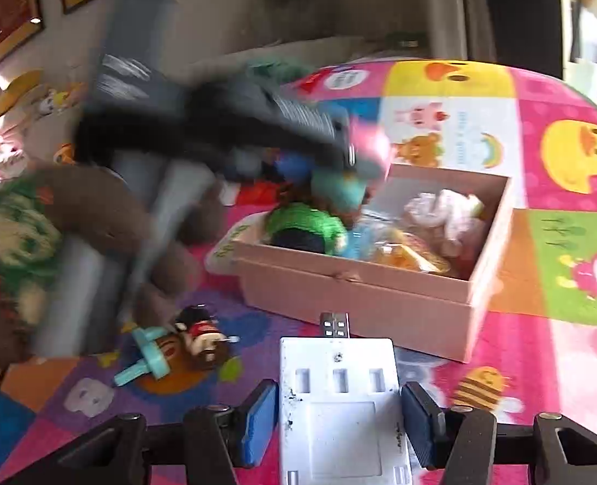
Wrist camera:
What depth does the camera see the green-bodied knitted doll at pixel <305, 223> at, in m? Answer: approximately 0.333 metres
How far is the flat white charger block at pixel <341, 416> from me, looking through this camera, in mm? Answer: approximately 119 millimetres
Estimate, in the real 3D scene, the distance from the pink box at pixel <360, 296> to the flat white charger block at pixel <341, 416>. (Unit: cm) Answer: approximately 16.9 centimetres
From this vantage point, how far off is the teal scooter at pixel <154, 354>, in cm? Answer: approximately 30.9 centimetres
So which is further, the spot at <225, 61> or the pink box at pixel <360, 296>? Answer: the spot at <225, 61>
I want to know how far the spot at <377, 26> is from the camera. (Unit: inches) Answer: approximately 49.8 inches
